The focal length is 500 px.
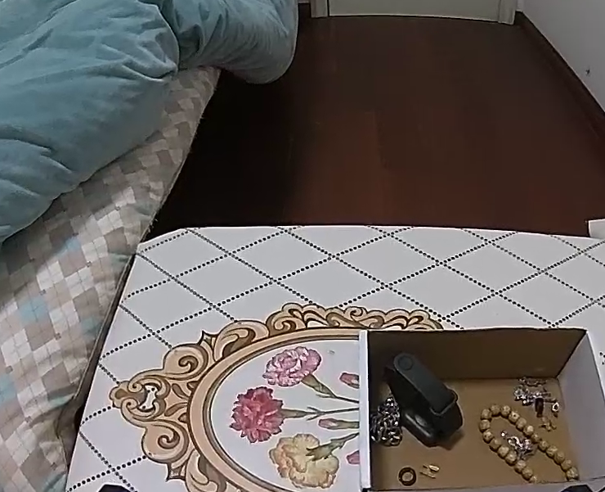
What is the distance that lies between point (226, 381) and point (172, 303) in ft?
0.358

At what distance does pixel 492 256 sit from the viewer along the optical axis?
49.4 centimetres

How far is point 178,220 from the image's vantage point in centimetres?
127.1

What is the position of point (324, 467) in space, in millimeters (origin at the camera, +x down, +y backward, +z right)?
(168, -357, 16)

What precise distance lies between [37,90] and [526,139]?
136.4 centimetres

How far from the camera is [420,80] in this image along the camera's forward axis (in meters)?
1.707

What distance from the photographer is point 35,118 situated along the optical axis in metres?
0.477

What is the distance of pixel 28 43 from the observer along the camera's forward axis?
610 mm

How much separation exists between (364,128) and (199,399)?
1222 mm

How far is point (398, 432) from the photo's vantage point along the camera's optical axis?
1.198 ft

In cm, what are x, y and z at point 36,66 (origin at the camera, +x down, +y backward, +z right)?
(-23.4, -53.1, -32.6)

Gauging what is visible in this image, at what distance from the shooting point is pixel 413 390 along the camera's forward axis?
34.3 cm

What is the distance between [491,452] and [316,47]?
1.891 metres

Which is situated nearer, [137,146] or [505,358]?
[505,358]

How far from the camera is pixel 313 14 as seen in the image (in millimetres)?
2195

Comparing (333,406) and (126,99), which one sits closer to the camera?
(333,406)

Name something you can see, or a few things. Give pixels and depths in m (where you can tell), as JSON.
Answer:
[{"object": "dark ring", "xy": [405, 476]}, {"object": "chain", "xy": [387, 421]}, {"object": "black case", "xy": [424, 400], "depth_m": 0.339}, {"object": "bead bracelet", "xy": [507, 450]}]

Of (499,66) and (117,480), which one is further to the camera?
(499,66)
